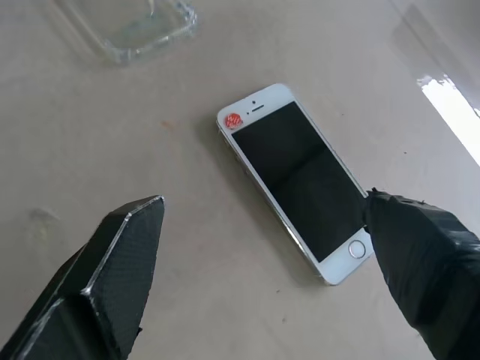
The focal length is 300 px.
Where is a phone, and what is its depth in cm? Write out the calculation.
Pixel: (296, 176)
Opposite edges: (246, 96), (362, 263)
Apparent size = sqrt((362 - 246)^2 + (263 - 96)^2) = 203 px
Actual size ≈ 12.2 cm
Distance from the camera = focal length * actual size / apparent size = 300 * 12.2 / 203 = 18.0 cm
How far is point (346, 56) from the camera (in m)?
0.22
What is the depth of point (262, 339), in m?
0.15
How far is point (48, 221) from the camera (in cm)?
14.4
